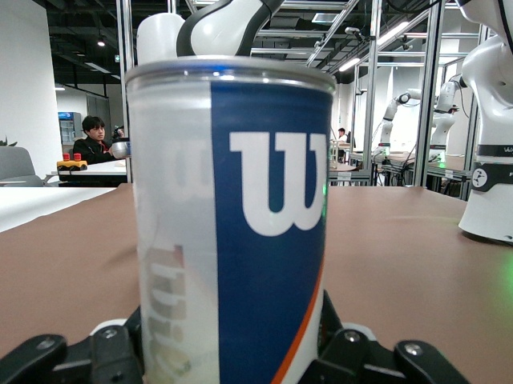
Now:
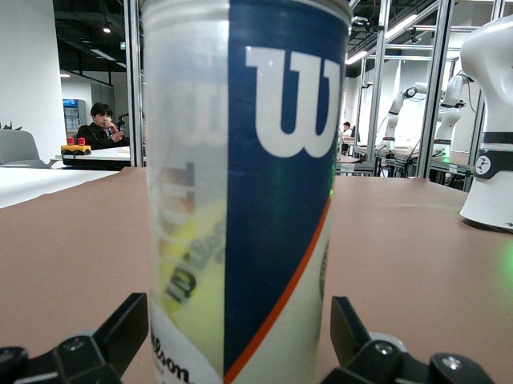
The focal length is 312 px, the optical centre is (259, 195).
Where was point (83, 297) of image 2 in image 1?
[78, 334]
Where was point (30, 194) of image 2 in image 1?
[25, 216]
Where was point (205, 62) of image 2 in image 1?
[189, 147]
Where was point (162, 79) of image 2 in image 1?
[146, 159]
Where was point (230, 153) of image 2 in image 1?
[219, 237]
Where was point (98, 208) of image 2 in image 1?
[94, 230]
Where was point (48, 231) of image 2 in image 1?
[43, 259]
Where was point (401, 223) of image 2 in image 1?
[399, 238]
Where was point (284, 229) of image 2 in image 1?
[278, 308]
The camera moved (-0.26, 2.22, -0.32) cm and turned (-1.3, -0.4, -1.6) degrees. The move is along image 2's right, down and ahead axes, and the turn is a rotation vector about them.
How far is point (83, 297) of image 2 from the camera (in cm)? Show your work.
In image 1: (78, 334)
Lens distortion: small
With the camera's turn undone = (78, 334) rotated by (1.3, 0.4, 1.6) degrees = (79, 320)
Disparity in y = 320 - 297 = 23 px
Pixels from centre = 320 - 195 = 125 px
Depth = (focal length * move down - pixels from centre * move ahead) / disparity = (312 * 2.22 - 125 * (-0.32)) / 23 = (692.64 - (-40)) / 23 = 732.64 / 23 = 31.9 cm
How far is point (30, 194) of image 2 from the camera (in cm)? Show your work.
In image 1: (25, 216)
Lens distortion: small
With the camera's turn undone = (25, 216) rotated by (1.3, 0.4, 1.6) degrees = (28, 202)
Disparity in y = 202 - 194 = 8 px, too small to triangulate
Depth: about 78.5 cm
